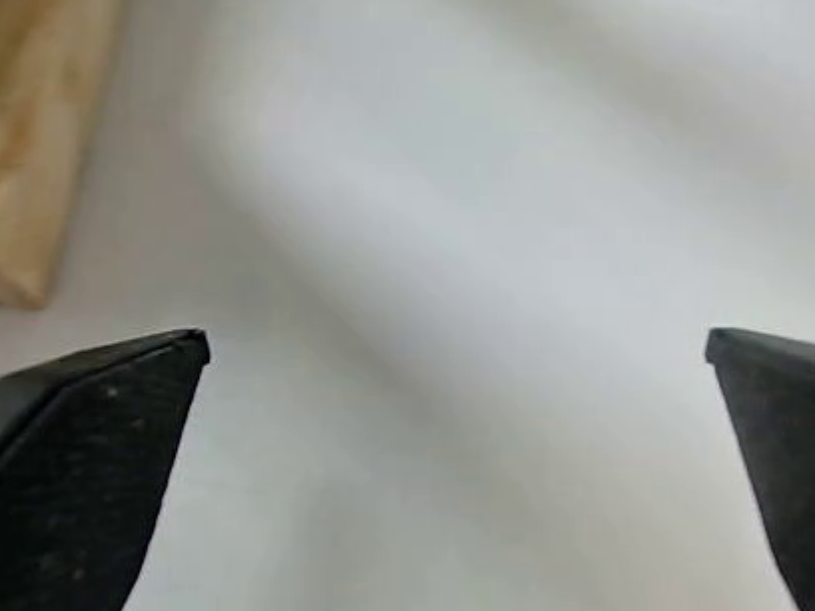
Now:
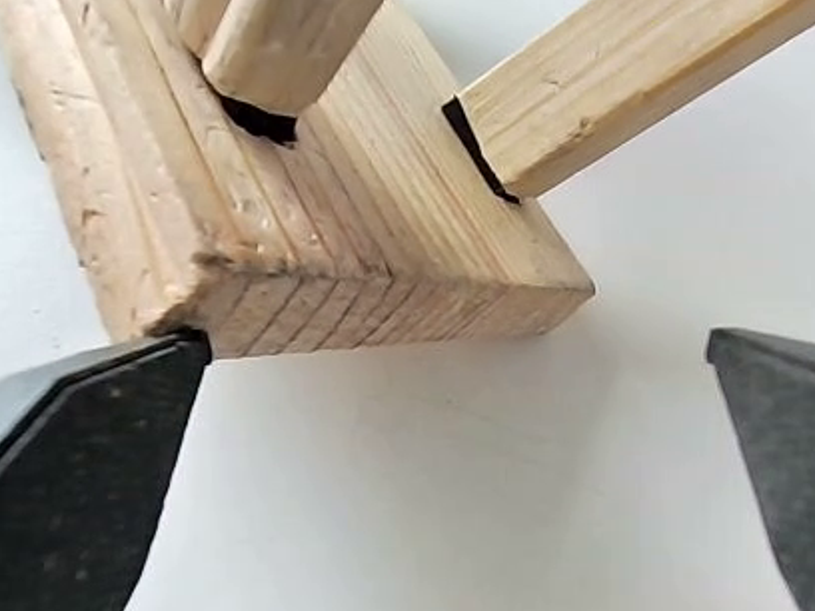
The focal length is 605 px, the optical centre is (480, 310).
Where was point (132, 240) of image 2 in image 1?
out of view
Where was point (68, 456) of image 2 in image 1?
on the gripper
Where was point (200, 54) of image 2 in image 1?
out of view
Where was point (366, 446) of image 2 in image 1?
out of view
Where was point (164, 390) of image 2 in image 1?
on the gripper
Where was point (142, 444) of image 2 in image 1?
on the gripper
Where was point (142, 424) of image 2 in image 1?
on the gripper
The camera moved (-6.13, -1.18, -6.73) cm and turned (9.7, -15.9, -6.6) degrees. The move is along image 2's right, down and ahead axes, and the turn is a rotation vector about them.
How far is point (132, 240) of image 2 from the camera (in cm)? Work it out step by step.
In image 1: out of view, so can't triangulate
Depth: about 8.4 cm
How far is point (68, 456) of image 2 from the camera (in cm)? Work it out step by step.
In image 1: it moves with the camera, so can't triangulate
Depth: about 6.5 cm
